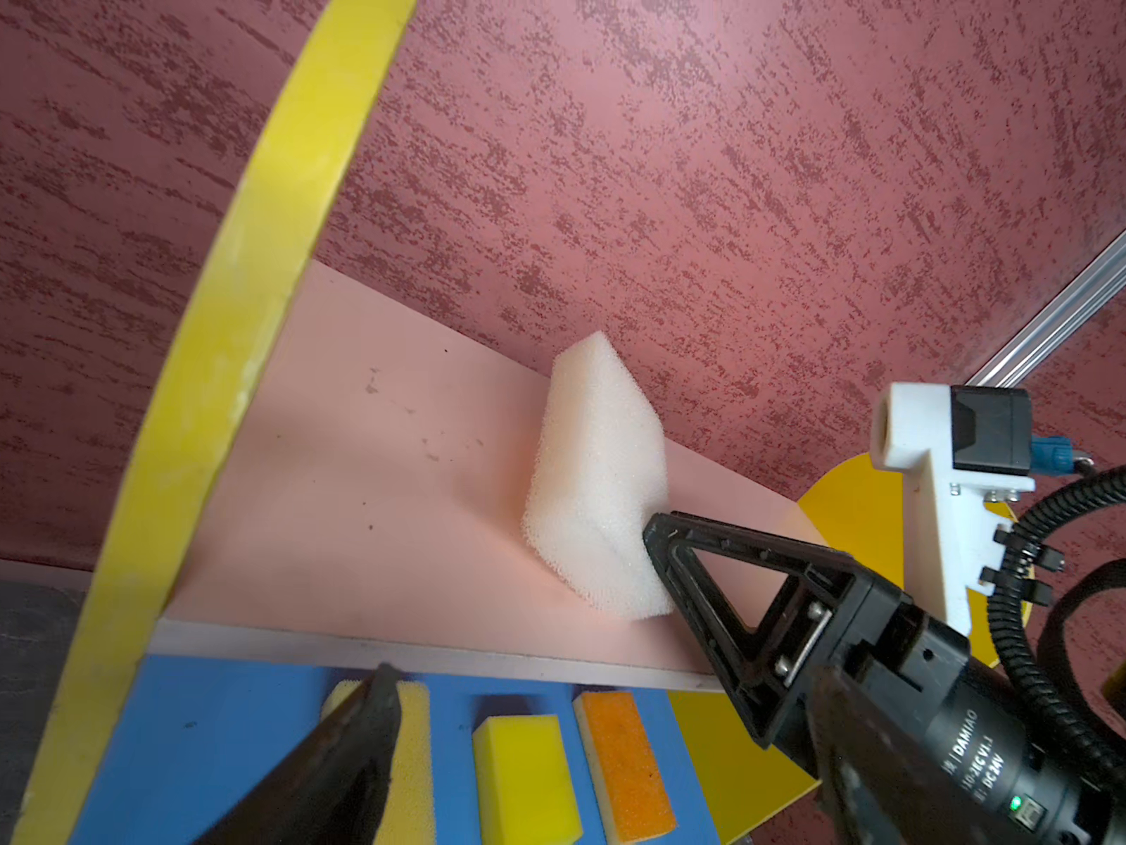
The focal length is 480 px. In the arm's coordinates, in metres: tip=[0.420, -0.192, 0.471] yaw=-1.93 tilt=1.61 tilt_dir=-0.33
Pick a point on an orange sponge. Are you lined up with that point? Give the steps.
Orange sponge: at (634, 811)
Spot straight below the gripper: (470, 828)
Offset right in the image: about 0.247 m
Offset up in the image: about 0.186 m
Image right, in the arm's axes = (cos(yaw), sin(yaw)) = (cos(-1.93), sin(-1.93)) = (-0.352, -0.936)
Image up, in the arm's axes = (-sin(yaw), cos(yaw)) = (0.936, -0.352)
Move = offset right * image right + offset up * image up = 0.247 * (-0.352, -0.936) + 0.186 * (0.936, -0.352) = (0.087, -0.297) m
Goal = tip + move = (0.420, -0.192) + (0.087, -0.297) = (0.507, -0.489) m
Distance to move = sqrt(0.087^2 + (-0.297)^2) = 0.309 m
Lined up (within 0.02 m)? 0.309 >= 0.02, so no
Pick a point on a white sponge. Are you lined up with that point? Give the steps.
White sponge: at (597, 494)
Spot straight below the gripper: (470, 828)
Offset right in the image: about 0.007 m
Offset up in the image: about 0.089 m
Image right, in the arm's axes = (cos(yaw), sin(yaw)) = (cos(-1.93), sin(-1.93)) = (-0.352, -0.936)
Image up, in the arm's axes = (-sin(yaw), cos(yaw)) = (0.936, -0.352)
Move = offset right * image right + offset up * image up = 0.007 * (-0.352, -0.936) + 0.089 * (0.936, -0.352) = (0.081, -0.038) m
Goal = tip + move = (0.420, -0.192) + (0.081, -0.038) = (0.501, -0.230) m
Distance to move = sqrt(0.081^2 + (-0.038)^2) = 0.089 m
Lined up (within 0.02 m)? 0.089 >= 0.02, so no
